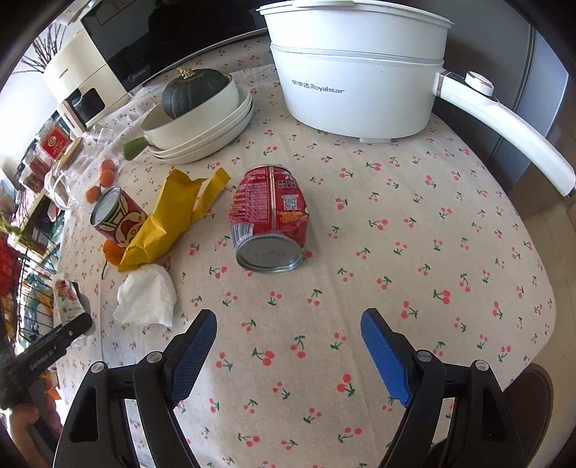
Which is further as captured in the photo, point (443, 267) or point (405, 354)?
point (443, 267)

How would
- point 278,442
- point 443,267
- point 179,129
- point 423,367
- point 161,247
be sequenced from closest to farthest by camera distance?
point 423,367
point 278,442
point 443,267
point 161,247
point 179,129

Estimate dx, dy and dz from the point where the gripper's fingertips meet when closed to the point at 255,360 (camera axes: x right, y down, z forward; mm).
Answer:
(-27, 46, 27)

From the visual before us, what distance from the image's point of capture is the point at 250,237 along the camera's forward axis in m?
0.15

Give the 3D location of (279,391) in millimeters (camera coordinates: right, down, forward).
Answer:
(-8, 103, 143)

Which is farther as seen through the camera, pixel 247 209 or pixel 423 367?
pixel 247 209

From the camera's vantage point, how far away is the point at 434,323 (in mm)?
141

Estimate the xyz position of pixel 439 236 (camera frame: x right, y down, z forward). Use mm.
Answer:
(138, -15, 171)

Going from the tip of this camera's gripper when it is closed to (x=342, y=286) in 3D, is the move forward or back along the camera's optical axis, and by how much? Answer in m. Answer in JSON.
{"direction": "forward", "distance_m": 0.041}

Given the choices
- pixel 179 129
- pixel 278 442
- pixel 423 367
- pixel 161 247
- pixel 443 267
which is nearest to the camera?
pixel 423 367

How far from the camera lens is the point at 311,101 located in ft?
0.67

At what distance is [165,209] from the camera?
16.6 centimetres

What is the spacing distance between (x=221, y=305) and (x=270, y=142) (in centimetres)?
20.6

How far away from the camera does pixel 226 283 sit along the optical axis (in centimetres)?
18.9

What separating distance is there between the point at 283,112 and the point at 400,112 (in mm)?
179

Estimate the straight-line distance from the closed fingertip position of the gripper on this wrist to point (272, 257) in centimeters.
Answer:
5.4

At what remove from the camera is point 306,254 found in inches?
7.37

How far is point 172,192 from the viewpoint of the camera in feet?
0.55

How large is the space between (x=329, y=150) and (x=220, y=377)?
0.26 metres

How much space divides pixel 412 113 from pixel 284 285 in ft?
0.77

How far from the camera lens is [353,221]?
0.19m

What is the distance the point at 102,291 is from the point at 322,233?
0.30 m

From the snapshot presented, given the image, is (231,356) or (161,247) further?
(161,247)

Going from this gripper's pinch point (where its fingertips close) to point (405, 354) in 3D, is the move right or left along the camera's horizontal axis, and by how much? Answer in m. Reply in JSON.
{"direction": "right", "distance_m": 0.043}

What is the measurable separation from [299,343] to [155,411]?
0.12 metres

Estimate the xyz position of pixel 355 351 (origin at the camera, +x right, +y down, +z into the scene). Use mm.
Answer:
(48, 72, 146)

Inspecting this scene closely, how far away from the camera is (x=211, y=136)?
0.758 feet
